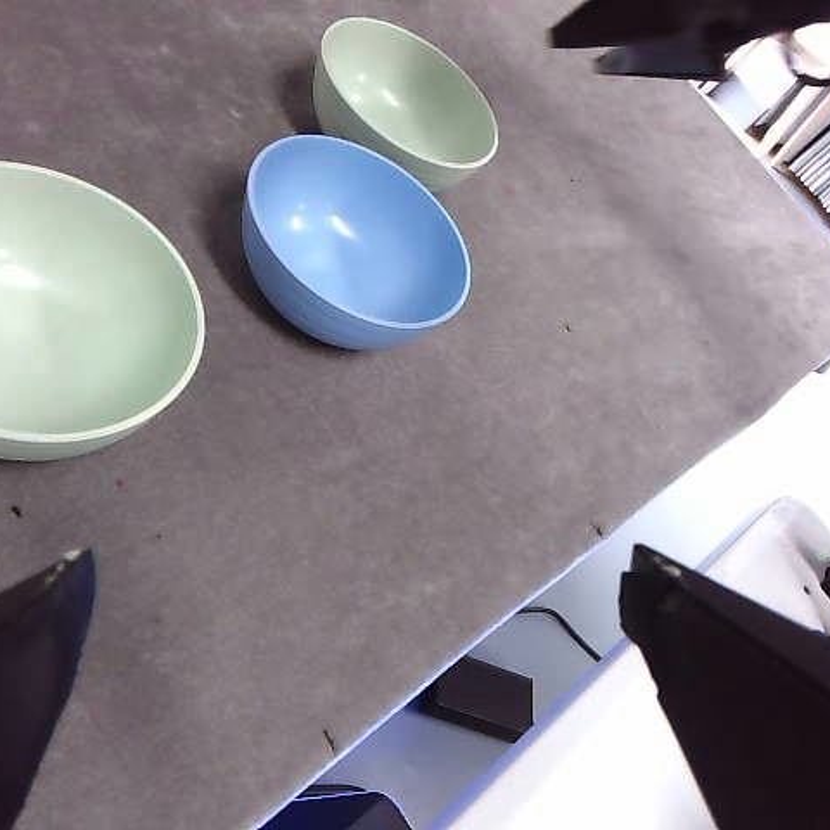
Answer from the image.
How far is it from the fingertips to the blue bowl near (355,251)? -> about 39.0 centimetres
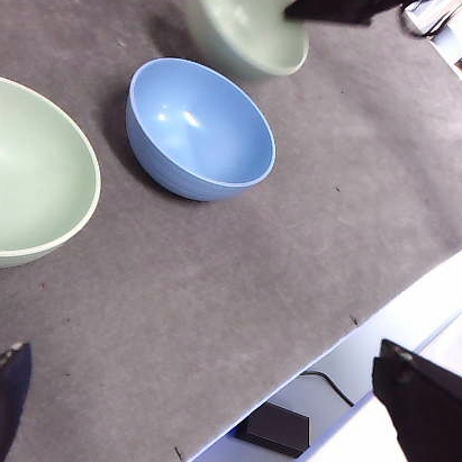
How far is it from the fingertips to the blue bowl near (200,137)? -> about 38.9 centimetres
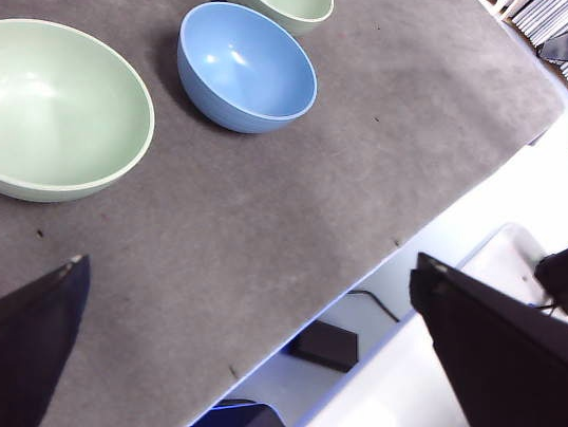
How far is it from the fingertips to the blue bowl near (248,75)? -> about 38.9 centimetres
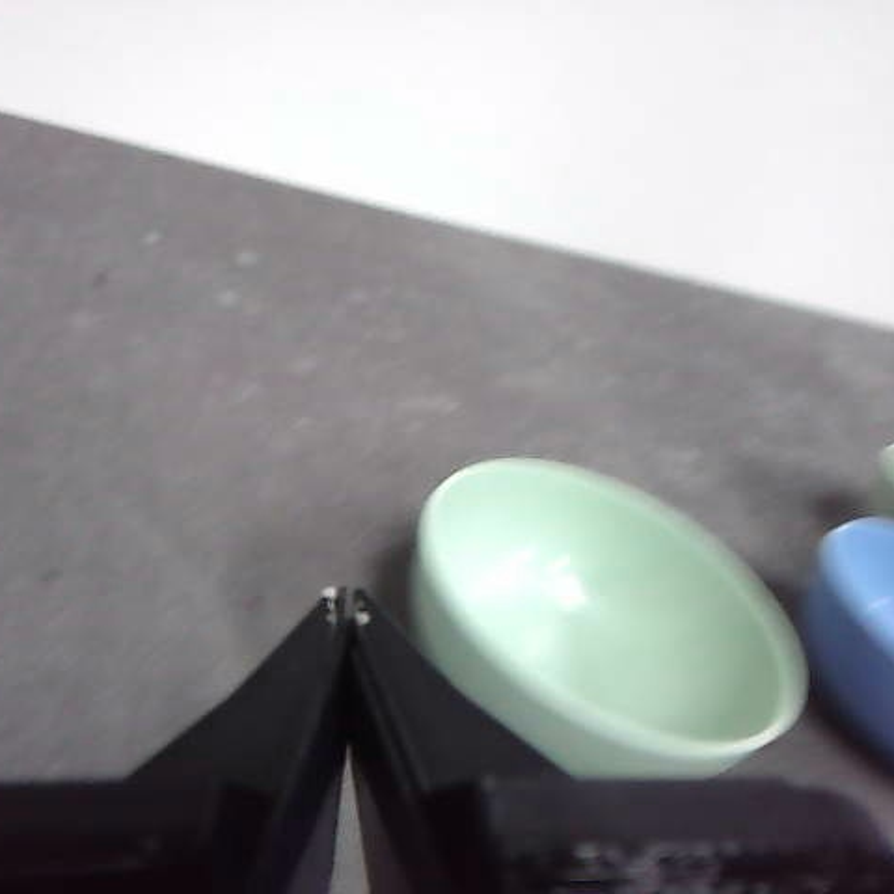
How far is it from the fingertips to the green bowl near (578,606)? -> about 24.8 centimetres
